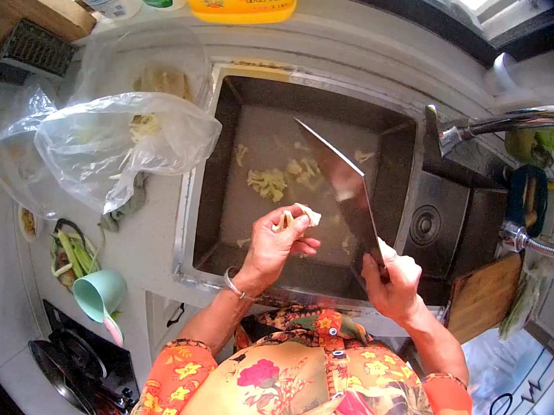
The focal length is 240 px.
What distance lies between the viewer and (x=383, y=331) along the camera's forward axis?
17.99 inches

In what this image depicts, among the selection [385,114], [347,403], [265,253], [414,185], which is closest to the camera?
[347,403]

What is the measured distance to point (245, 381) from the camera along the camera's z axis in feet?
0.62

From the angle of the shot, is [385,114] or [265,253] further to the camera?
[385,114]

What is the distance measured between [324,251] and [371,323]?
0.680ft

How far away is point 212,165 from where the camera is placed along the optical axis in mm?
535

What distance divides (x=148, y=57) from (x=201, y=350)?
1.679ft

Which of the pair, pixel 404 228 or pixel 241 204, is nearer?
pixel 404 228

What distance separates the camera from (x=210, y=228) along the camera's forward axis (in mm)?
550

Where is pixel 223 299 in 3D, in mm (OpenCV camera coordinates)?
(-71, 124, 296)

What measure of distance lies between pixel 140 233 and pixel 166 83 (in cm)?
29.2

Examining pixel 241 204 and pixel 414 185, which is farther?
pixel 241 204

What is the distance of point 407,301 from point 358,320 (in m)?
0.23

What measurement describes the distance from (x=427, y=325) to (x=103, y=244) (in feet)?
2.05

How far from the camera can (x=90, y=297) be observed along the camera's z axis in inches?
12.74

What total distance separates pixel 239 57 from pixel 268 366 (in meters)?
0.47

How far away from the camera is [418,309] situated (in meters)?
0.25

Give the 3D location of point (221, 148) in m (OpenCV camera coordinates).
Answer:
(-0.130, -0.141, 0.533)

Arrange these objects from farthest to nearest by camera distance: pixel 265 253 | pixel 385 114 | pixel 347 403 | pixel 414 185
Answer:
pixel 385 114 > pixel 414 185 > pixel 265 253 > pixel 347 403

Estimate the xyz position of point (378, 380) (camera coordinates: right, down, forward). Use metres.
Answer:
(0.115, 0.187, 0.188)

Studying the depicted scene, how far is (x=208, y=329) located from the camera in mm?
290

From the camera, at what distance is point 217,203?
1.791 ft

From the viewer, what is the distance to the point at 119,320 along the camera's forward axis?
445 millimetres
